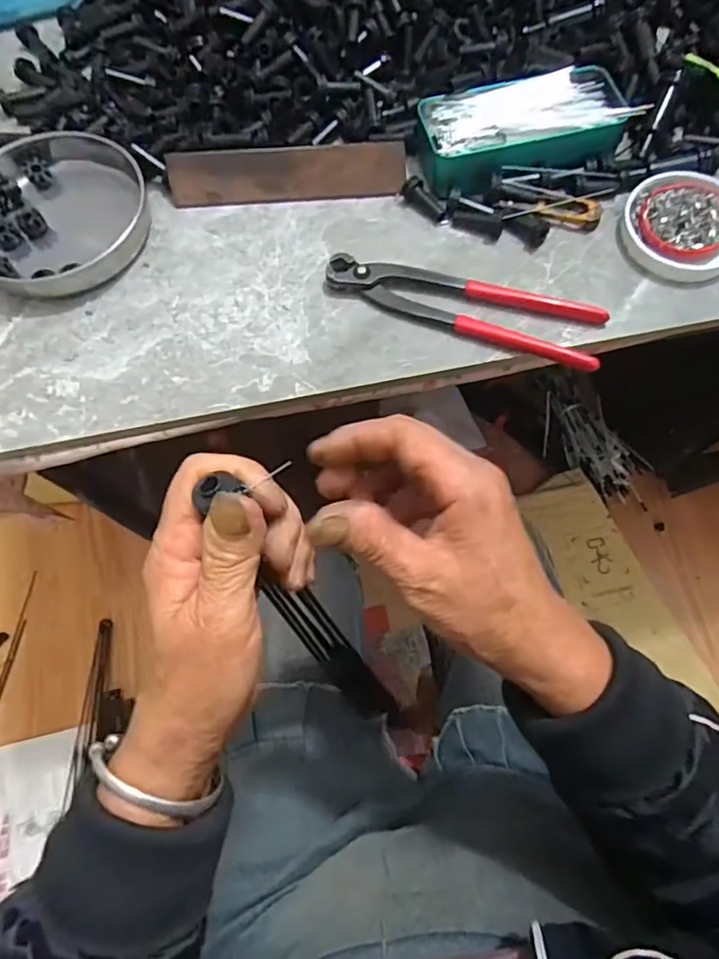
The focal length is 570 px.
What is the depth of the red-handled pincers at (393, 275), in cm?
39.8
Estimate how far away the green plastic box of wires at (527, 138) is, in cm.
43.0
